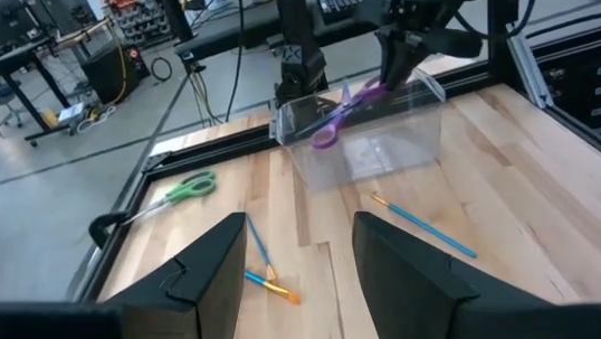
Input: Tell me if the purple-handled scissors is up or down from the blue handle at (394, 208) in this photo.
Output: up
Input: Determine whether the blue handle lies to the right or left of the gripper in image coordinates.
Output: right
Input: Say left or right: where is the purple-handled scissors relative to the gripper in the picture?
Output: right
